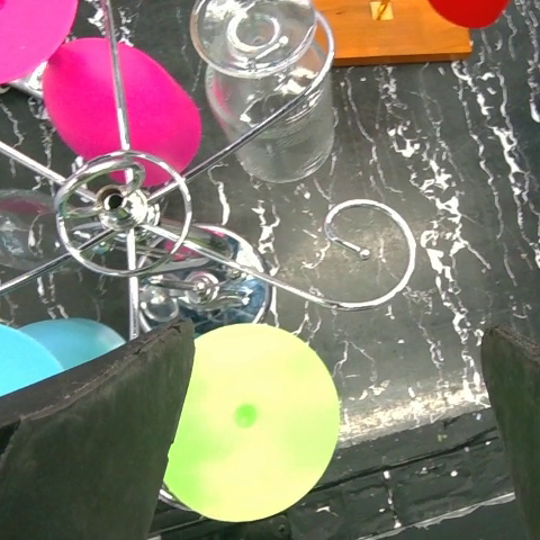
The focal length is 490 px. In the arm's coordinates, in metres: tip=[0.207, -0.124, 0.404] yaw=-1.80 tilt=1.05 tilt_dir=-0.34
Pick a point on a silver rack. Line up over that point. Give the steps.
Silver rack: pixel (122, 208)
Spot straight below the gripper: (312, 338)
Offset right in the picture ≈ -0.079 m
Offset up in the picture ≈ 0.051 m
Picture right, in the arm's axes = (cos(yaw), sin(yaw)) = (cos(-1.80), sin(-1.80)) = (-0.227, -0.974)
Picture up, in the arm's axes = (-sin(yaw), cos(yaw)) = (0.974, -0.227)
Move = offset right · picture right + offset up · picture up = -0.079 · (-0.227, -0.974) + 0.051 · (0.974, -0.227) = (0.068, 0.065) m
New position = tip + move = (0.207, -0.124) + (0.068, 0.065) = (0.275, -0.059) m
Length of the move = √(0.068² + 0.065²) = 0.094 m
Lined up to begin with (within 0.02 m)? 0.094 ≥ 0.02, so no
